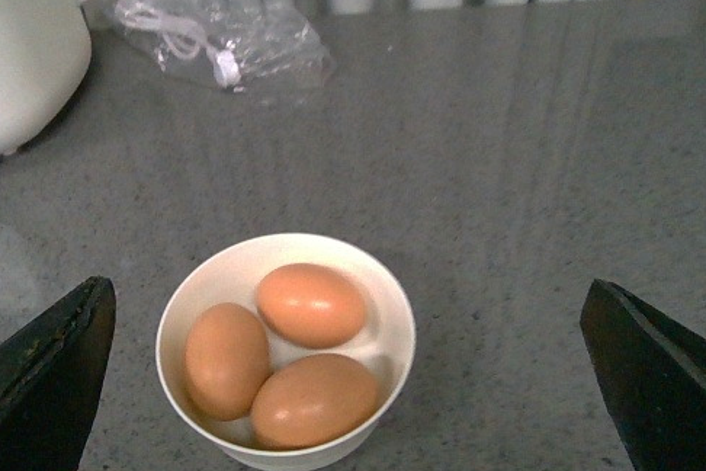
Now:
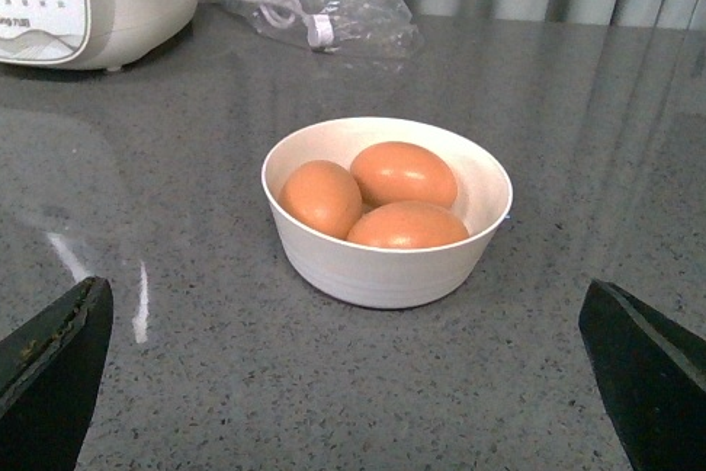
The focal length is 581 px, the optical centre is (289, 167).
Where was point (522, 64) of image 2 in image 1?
[440, 75]
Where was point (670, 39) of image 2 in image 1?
[588, 18]
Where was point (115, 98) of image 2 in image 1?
[13, 195]
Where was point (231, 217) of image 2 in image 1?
[142, 358]
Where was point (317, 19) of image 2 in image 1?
[220, 59]
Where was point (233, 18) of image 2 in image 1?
[135, 51]
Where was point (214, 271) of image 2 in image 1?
[127, 441]
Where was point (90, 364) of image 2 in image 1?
on the gripper
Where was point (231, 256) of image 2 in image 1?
[144, 417]
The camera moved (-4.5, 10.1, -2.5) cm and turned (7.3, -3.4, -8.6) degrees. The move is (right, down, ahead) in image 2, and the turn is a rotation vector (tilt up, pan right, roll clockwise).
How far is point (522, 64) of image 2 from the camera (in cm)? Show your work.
Same point in image 1: (440, 75)
Lens distortion: small
Corrected for the turn = (440, 75) rotated by (-7.3, 3.4, 8.6) degrees = (482, 175)
Parallax in y = 175 - 64 = 111 px
Pixels from centre = 175 - 167 = 8 px
Depth = (focal length * move down - pixels from centre * move ahead) / parallax = (581 * 10.1 - 8 * (-2.5)) / 111 = (5868.1 - (-20)) / 111 = 5888.1 / 111 = 53.0 cm
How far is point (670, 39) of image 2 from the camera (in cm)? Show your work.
Same point in image 1: (588, 18)
Lens distortion: small
Corrected for the turn = (588, 18) rotated by (-7.3, 3.4, 8.6) degrees = (640, 140)
Parallax in y = 140 - 39 = 101 px
Pixels from centre = 140 - 167 = -27 px
Depth = (focal length * move down - pixels from centre * move ahead) / parallax = (581 * 10.1 - (-27) * (-2.5)) / 101 = (5868.1 - 67.5) / 101 = 5800.6 / 101 = 57.4 cm
